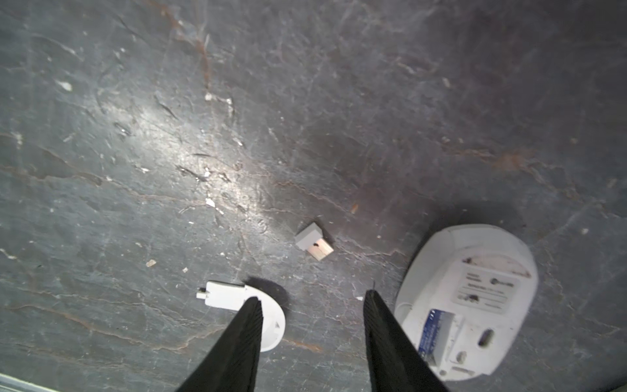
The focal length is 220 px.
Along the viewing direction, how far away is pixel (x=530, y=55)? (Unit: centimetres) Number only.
9.5

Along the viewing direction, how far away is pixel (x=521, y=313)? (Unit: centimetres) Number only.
11.8

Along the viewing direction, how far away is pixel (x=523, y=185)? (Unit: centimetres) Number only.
12.1

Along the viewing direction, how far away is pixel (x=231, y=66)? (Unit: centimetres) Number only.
9.0

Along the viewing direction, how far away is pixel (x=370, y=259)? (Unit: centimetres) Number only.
13.5

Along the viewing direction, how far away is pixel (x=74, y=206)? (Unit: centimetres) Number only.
11.1

